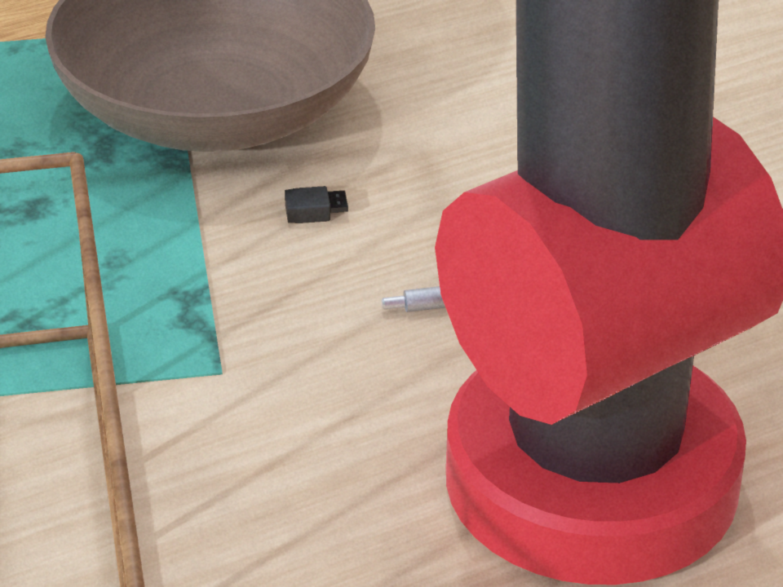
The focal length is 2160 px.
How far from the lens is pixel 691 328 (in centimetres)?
80.2

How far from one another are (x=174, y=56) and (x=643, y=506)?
0.428 m

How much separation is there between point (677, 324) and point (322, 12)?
41.0cm

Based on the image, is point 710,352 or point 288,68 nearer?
point 710,352

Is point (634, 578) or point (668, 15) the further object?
point (634, 578)

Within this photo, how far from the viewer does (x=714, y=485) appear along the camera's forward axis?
0.854 metres

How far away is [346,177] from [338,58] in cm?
8.1

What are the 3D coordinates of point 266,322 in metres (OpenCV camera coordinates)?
(-0.057, 0.013, 0.986)

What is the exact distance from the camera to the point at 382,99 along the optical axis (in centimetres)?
113.2

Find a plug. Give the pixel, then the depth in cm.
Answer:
(313, 204), 104.2 cm

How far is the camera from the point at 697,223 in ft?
2.608

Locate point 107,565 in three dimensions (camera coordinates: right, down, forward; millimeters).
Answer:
(-114, 109, 865)

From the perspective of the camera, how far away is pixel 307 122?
1064 millimetres

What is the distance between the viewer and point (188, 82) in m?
1.133

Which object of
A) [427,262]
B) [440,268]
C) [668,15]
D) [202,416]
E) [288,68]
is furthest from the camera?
[288,68]

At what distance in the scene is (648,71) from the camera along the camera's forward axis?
29.31 inches

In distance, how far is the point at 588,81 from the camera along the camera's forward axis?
749 mm

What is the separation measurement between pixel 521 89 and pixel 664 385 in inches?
5.25
